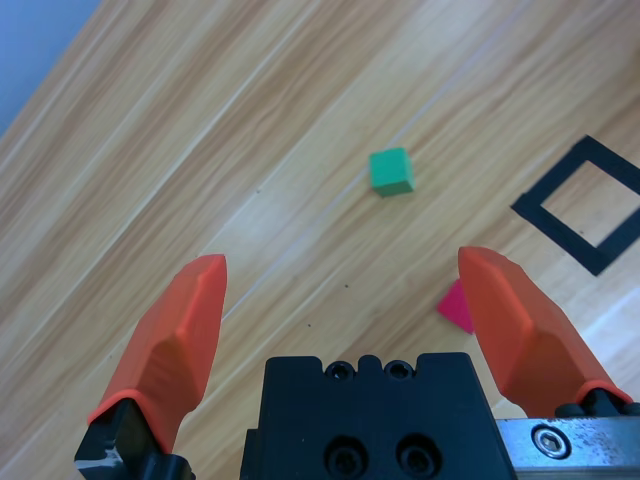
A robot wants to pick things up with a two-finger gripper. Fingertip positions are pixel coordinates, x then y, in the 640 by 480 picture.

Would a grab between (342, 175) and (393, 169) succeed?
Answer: No

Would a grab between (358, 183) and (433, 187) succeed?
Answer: Yes

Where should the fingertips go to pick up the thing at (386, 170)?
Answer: [[368, 180], [421, 171]]

